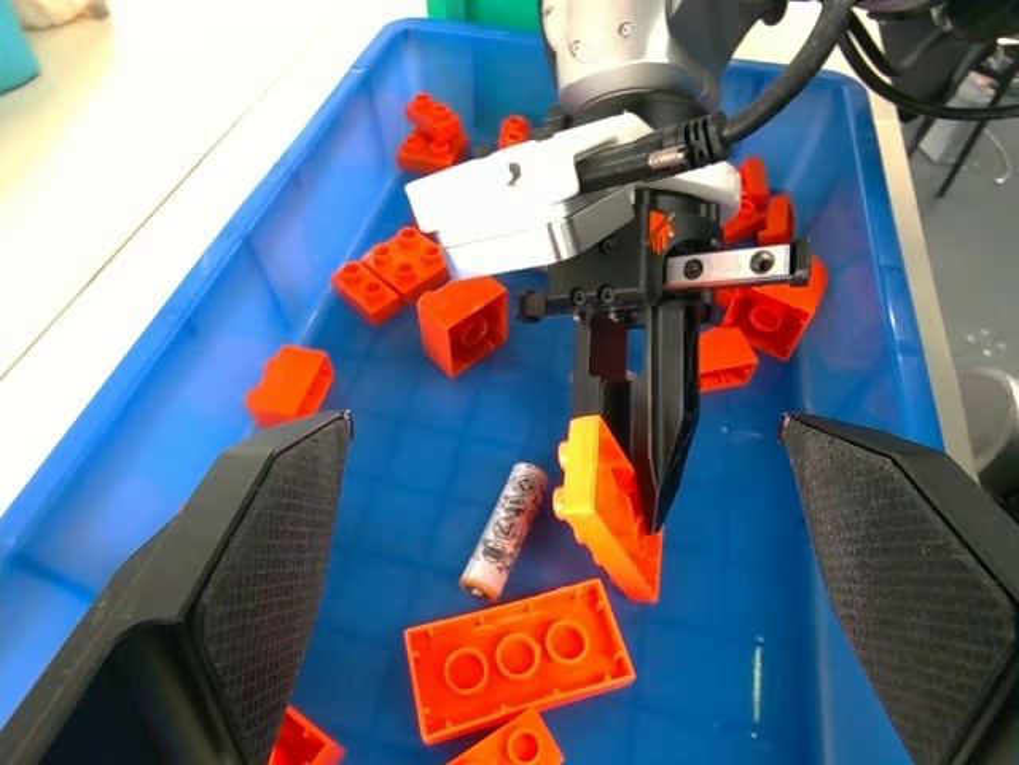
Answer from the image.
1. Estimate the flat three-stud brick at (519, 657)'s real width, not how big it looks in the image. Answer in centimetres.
approximately 2.7 centimetres
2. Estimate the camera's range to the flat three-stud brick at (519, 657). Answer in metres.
approximately 0.167 metres
